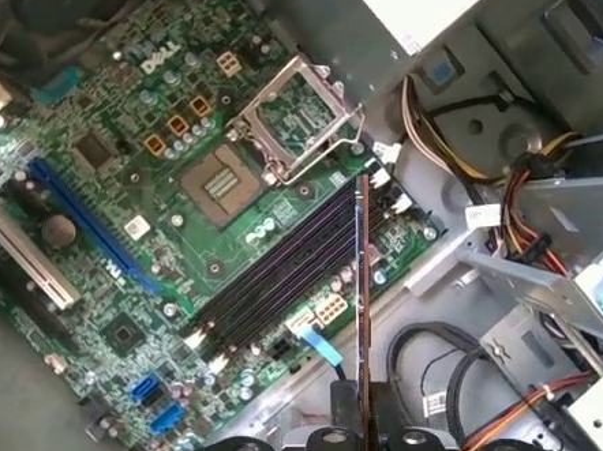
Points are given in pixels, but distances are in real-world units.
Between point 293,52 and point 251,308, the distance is 16.6 centimeters.
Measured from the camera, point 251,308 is 34.2 centimeters away.
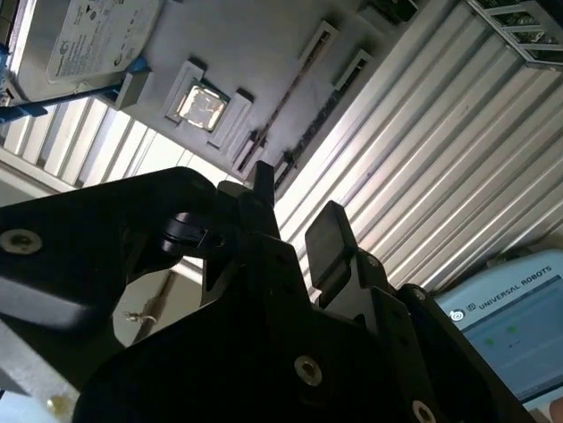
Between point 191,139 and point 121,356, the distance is 28.7 centimeters.
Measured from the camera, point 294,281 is 8.4 centimeters away.
